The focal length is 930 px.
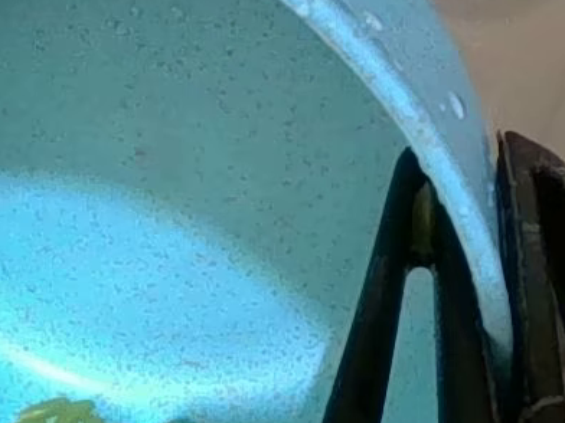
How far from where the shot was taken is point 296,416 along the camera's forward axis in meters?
0.17

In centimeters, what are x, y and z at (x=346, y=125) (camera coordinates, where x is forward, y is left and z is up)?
(15.4, -1.1, 1.4)

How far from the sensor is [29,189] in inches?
6.99

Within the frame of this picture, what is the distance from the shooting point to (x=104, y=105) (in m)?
0.17

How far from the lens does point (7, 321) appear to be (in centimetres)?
18.4

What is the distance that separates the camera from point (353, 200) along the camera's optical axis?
0.16 metres

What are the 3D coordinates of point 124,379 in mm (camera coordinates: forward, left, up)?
(185, 30, -33)

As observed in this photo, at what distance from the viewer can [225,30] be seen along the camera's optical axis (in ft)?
0.50

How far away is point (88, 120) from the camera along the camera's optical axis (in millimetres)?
170

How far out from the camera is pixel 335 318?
0.566 feet

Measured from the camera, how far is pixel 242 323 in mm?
180
